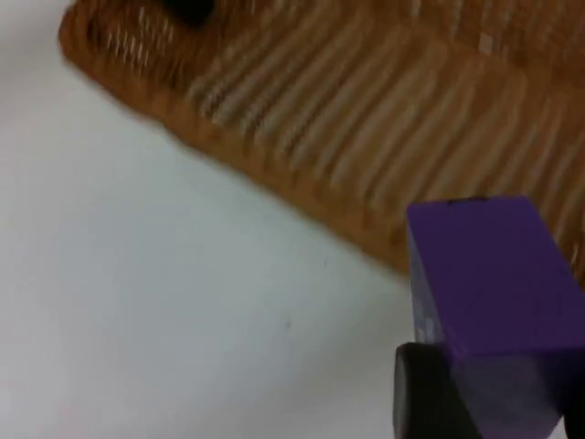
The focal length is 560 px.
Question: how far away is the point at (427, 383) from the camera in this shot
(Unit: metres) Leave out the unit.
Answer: 0.097

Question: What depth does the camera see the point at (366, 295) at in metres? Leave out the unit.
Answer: 0.448

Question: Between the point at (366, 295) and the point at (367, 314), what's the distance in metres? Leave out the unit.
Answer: 0.016

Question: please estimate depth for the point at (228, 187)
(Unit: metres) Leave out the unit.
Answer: 0.498

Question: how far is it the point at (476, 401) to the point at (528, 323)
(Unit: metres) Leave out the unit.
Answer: 0.021

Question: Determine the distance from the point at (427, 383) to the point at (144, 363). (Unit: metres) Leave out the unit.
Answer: 0.354

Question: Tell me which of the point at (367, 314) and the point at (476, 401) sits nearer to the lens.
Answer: point at (476, 401)

